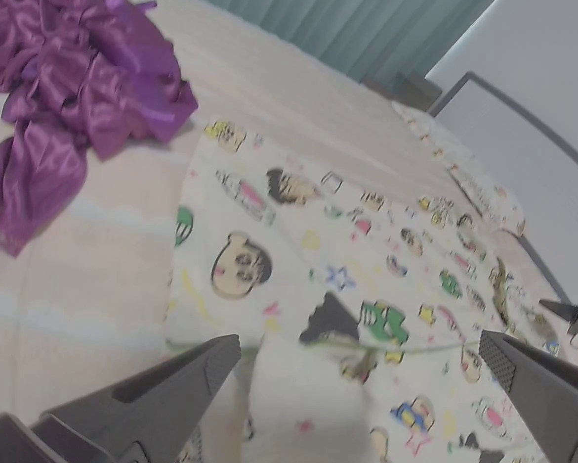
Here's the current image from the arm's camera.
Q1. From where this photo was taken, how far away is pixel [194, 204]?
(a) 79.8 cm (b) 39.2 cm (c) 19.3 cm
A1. (c) 19.3 cm

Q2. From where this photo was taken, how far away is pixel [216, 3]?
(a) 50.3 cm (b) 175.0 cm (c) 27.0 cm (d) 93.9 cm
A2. (d) 93.9 cm

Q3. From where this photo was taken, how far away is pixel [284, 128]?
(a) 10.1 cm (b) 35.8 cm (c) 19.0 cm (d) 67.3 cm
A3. (b) 35.8 cm

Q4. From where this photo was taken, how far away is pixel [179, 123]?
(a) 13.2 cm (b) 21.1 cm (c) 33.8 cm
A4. (b) 21.1 cm

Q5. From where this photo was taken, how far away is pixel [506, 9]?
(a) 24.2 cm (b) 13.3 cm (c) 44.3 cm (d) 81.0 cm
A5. (d) 81.0 cm

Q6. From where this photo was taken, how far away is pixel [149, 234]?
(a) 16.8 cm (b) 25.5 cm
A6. (a) 16.8 cm

